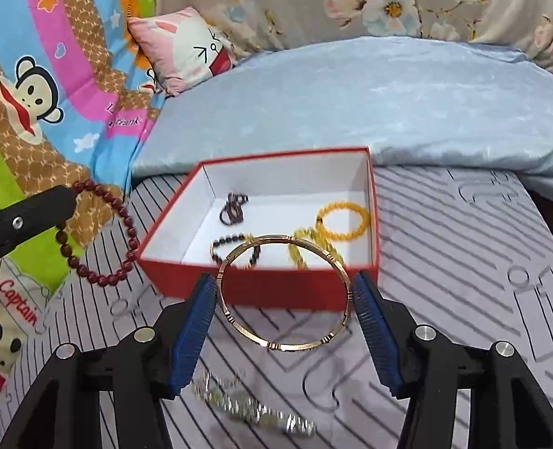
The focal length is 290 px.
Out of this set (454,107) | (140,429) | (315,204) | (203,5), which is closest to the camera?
(140,429)

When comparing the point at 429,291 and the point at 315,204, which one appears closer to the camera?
the point at 429,291

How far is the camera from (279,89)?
0.658m

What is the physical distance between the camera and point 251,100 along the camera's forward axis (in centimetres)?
63.2

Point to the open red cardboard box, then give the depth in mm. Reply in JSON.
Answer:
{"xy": [257, 285], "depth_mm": 236}

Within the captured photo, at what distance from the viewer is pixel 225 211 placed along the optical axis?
0.386m

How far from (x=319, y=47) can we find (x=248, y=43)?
30.6cm

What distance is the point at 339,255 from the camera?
0.290 metres

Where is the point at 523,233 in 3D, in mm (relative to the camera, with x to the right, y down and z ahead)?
(285, 16, 240)

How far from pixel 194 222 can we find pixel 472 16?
1.159 meters

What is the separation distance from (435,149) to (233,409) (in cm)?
39.3

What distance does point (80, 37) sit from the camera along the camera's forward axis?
1.664 feet

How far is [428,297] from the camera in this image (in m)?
0.230

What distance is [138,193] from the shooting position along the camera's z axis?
19.35 inches

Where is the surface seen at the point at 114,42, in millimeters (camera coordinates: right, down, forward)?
(-506, -550, 646)

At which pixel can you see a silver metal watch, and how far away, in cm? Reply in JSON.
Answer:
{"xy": [260, 412], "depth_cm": 19.0}

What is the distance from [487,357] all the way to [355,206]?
0.283 m

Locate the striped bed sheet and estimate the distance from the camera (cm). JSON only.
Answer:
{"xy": [468, 290], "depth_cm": 21.9}

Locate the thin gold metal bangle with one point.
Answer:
(284,296)

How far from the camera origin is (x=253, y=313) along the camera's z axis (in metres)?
0.264

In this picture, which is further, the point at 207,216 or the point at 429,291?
the point at 207,216
